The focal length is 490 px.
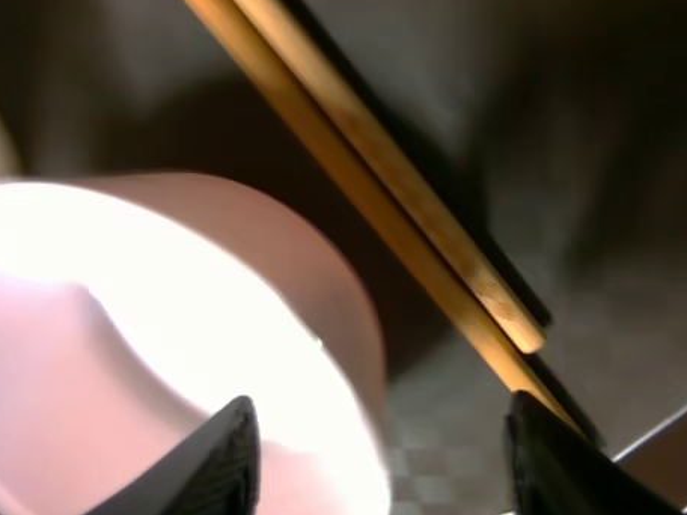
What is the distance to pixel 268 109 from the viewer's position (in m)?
0.120

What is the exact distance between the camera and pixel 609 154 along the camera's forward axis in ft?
0.336

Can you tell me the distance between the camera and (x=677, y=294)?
0.362ft

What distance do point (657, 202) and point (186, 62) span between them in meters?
0.115

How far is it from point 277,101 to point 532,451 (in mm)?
90

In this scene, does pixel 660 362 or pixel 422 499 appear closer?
pixel 660 362

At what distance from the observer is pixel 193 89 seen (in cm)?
12.4

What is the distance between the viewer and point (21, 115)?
0.142 meters

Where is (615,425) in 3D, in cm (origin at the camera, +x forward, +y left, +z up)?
(13.0, -7.5, -4.6)

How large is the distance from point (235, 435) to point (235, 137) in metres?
0.075

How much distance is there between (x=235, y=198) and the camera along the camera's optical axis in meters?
0.113

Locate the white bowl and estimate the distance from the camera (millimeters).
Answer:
(124, 333), 161 millimeters

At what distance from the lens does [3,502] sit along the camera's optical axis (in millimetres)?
136

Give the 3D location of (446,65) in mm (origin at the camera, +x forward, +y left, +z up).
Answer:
(105, -22, 42)

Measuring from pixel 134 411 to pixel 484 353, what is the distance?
0.113 meters

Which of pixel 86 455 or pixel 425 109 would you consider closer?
pixel 425 109

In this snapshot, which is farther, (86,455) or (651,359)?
(86,455)

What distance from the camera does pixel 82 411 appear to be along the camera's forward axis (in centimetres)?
15.3
